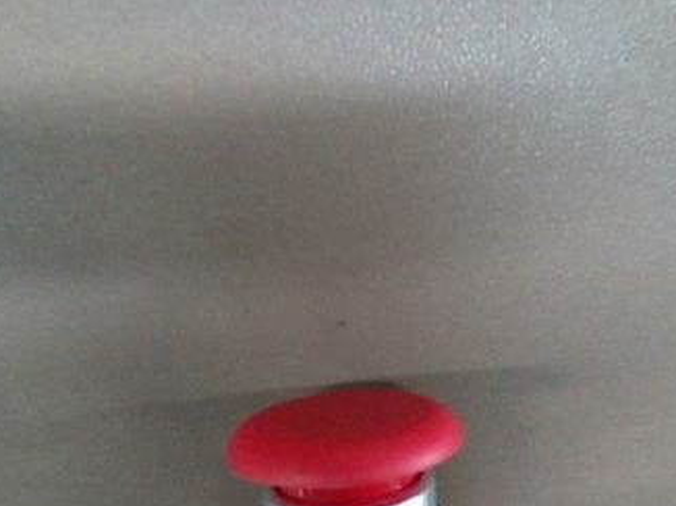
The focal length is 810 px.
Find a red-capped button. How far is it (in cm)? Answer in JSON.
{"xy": [339, 451], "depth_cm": 12.3}
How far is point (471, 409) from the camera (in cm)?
15.0
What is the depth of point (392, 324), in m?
0.144
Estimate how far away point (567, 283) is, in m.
0.144
